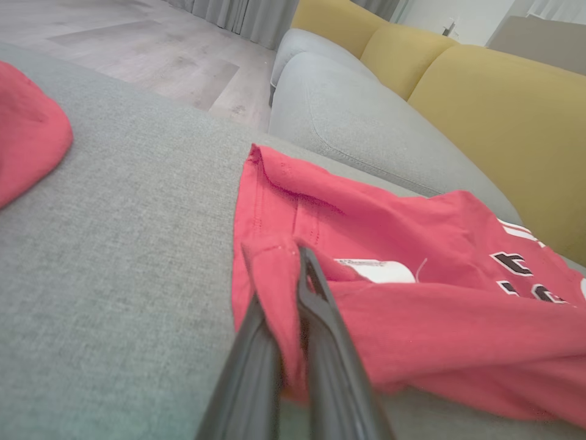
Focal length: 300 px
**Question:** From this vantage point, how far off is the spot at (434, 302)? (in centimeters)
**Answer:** 11.6

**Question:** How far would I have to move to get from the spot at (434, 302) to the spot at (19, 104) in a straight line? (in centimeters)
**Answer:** 22.3

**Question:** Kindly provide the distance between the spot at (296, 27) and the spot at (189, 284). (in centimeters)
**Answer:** 276.9

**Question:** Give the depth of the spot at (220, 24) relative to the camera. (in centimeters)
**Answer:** 302.5

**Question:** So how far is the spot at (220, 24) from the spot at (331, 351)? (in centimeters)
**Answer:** 363.6

